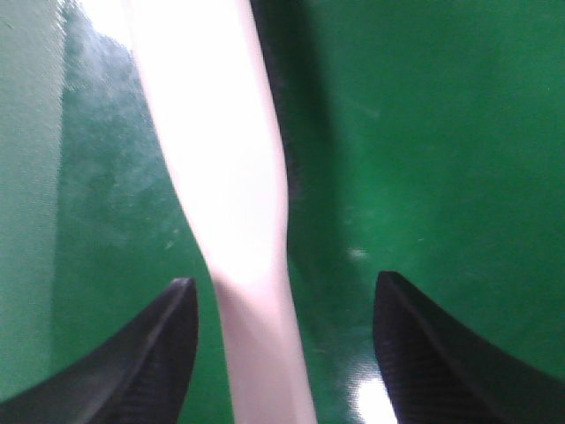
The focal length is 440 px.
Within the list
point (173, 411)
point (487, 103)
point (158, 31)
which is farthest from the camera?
point (487, 103)

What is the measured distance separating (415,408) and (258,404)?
5.4 centimetres

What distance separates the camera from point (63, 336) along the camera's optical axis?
0.692ft

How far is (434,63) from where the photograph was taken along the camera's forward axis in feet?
0.60

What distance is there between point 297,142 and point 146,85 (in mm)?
73

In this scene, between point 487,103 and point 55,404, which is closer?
point 55,404

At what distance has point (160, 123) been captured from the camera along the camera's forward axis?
14.3cm

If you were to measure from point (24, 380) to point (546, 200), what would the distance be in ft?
0.84

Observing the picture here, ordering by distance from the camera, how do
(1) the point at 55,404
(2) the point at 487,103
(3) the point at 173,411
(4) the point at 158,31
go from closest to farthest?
1. (1) the point at 55,404
2. (3) the point at 173,411
3. (4) the point at 158,31
4. (2) the point at 487,103

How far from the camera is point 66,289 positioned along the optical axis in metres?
0.21

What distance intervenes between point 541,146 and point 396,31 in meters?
0.08

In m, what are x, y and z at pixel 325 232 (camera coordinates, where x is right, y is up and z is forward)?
(0.019, -0.016, 0.197)

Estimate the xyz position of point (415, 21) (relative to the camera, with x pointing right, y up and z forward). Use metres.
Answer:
(0.055, 0.074, 0.183)

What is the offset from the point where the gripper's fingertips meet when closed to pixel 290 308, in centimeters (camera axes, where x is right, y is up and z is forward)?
(0.2, -0.7, 2.3)

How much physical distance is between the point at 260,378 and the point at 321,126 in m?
0.11

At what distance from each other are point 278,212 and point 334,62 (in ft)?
0.26

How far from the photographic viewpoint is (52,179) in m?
0.20

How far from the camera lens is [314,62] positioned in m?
0.19

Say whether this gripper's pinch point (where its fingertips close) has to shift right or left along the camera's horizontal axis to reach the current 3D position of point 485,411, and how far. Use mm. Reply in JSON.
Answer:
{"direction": "right", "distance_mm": 31}

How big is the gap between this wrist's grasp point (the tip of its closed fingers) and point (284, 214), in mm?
38

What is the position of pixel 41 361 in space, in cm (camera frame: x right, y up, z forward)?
(-11.8, -8.0, 21.3)

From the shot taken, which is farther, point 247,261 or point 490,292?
point 490,292

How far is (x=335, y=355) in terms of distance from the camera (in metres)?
0.20

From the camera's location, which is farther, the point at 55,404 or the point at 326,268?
the point at 326,268

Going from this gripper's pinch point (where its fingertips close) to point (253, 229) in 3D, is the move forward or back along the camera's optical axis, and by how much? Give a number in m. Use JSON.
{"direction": "forward", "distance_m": 0.020}

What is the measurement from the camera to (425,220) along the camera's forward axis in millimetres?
192

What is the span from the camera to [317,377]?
0.21m
